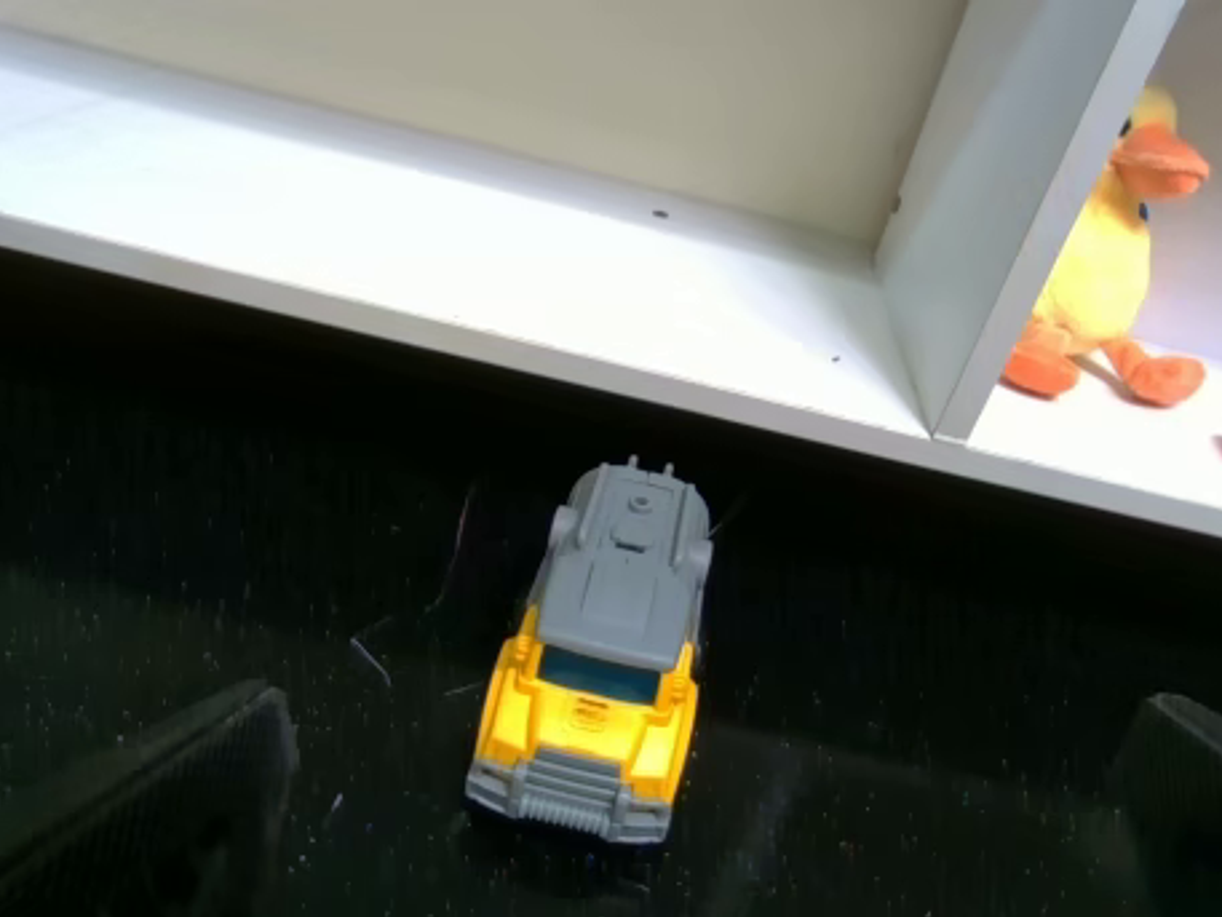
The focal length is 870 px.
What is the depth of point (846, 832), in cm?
26.9
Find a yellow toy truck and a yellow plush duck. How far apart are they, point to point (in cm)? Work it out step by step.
Yellow toy truck: at (594, 693), depth ≈ 22.6 cm
Yellow plush duck: at (1159, 169), depth ≈ 32.7 cm
Gap across the image ≈ 27.1 cm
Depth gap = 32.7 − 22.6 = 10.1 cm
Straight-line distance = √(gap across the image² + depth gap²) = √(27.1² + 10.1²) = 28.9 cm
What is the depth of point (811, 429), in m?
0.296
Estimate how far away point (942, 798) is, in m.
0.288
